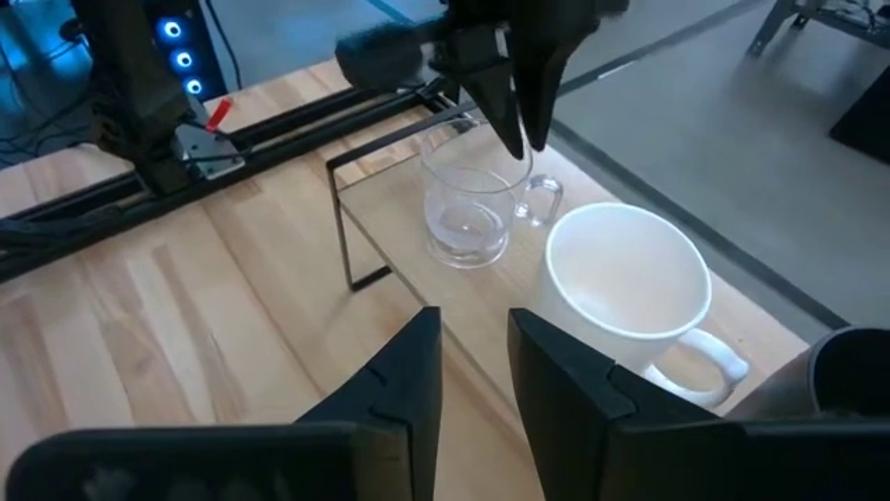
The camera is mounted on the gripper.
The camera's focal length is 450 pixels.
From the tips of the fingers, how far forward along the approach axis is the white handled mug near (627, 284)? (in inches) Reply in plain English.
6.2 inches in the pointing direction.
Where is the white handled mug near (627, 284) left-right relative to the gripper fingers, and how far? (in inches) Reply in plain English.
Something like 4.0 inches to the right.
